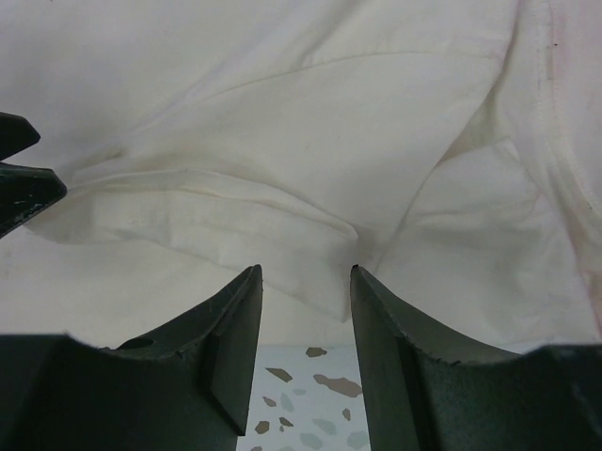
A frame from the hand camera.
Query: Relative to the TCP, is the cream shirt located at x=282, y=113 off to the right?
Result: no
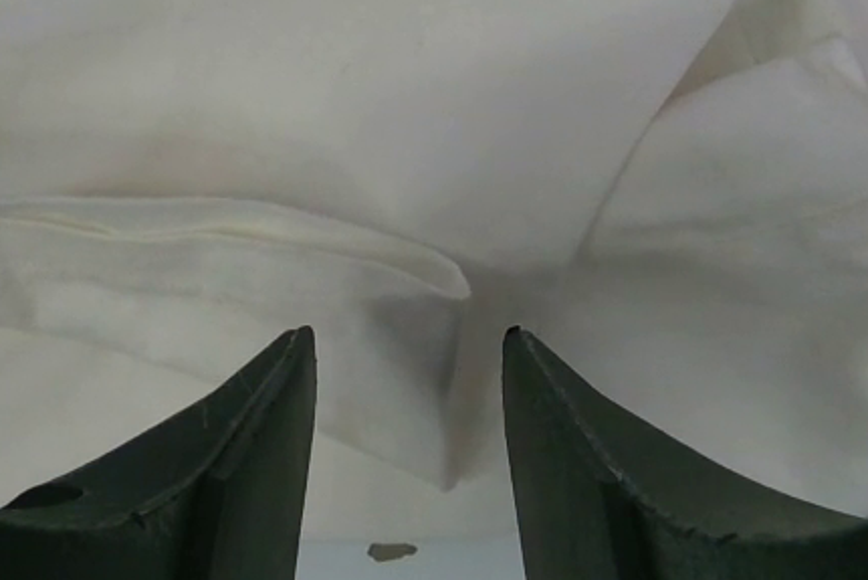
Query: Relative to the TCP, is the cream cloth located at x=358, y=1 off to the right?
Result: no
